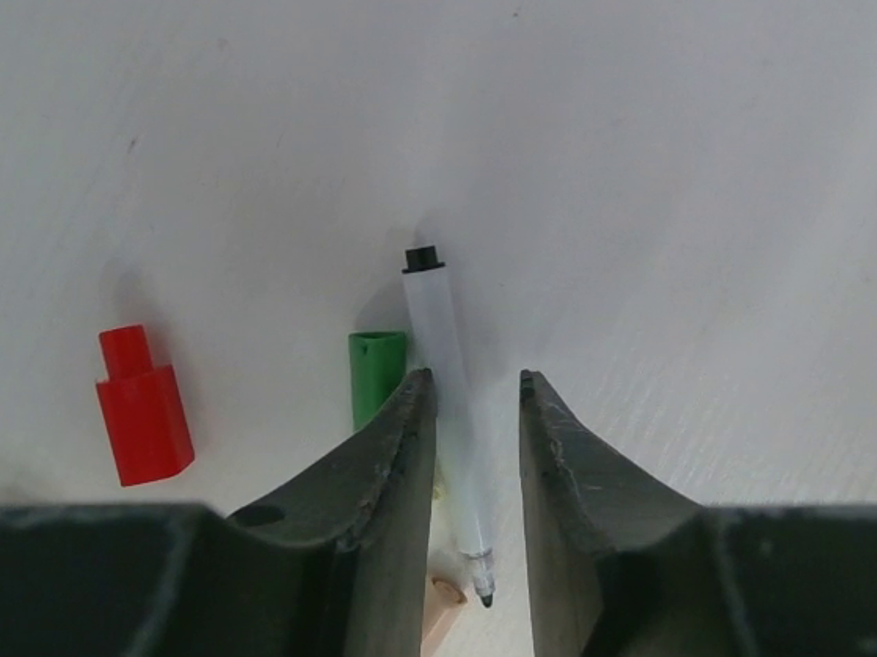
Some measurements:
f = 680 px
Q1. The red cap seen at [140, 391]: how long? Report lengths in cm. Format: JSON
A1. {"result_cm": 3.3}

